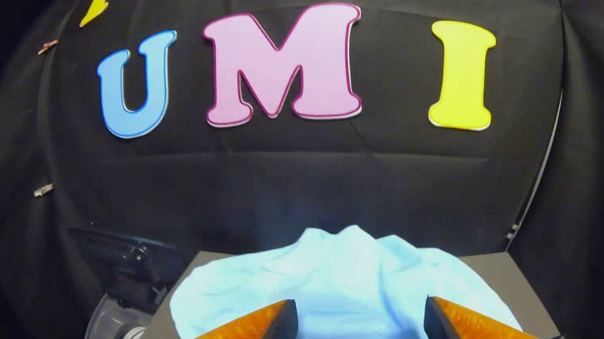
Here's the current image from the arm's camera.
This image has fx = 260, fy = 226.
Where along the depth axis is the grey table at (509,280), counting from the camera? ~0.185 m.
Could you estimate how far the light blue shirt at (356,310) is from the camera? ~0.179 m.
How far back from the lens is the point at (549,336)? ~0.100 m.
